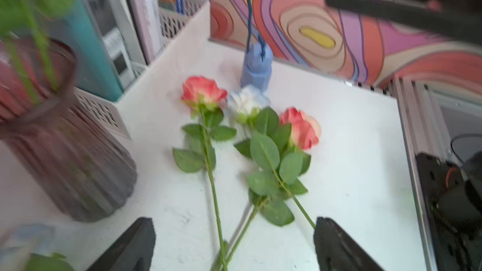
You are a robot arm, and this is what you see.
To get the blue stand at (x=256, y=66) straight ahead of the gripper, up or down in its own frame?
down

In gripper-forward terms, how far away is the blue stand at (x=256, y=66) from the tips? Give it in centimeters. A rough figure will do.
35

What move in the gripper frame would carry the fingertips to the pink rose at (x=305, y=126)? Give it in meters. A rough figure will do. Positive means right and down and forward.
(0.12, 0.11, 0.25)

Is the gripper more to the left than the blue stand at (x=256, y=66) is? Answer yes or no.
Yes

